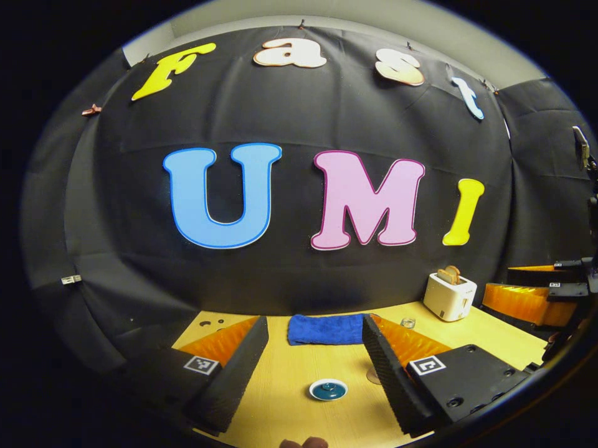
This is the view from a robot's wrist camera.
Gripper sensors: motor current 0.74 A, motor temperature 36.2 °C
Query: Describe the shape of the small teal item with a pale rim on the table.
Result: It is round.
Query: I want to know how far pixel column 407, row 180 is from the camera.
Result: about 49.5 centimeters
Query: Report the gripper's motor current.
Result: 0.74 A
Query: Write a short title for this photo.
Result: Robot gripper facing colorful letters
Query: Tell me the distance from the viewpoint to the toaster near column 449, row 295.
Result: about 46.9 centimeters
Query: If I'm looking through this camera, how far away is the table near column 298, row 373?
Result: about 36.1 centimeters
Query: Tell me how far into the scene pixel column 322, row 118 sits, measured from the camera.
Result: about 46.2 centimeters
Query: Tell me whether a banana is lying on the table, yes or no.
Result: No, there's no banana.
